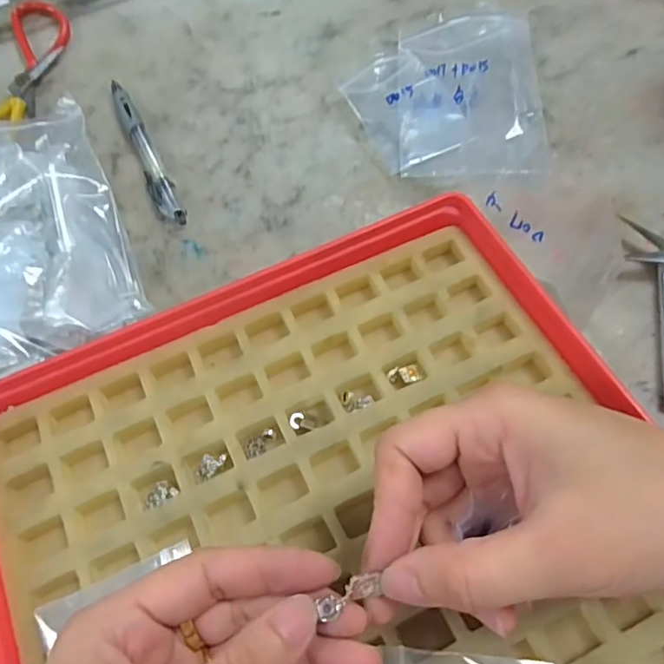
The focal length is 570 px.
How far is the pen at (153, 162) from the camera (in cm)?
36.0
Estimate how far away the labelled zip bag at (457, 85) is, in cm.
37.0
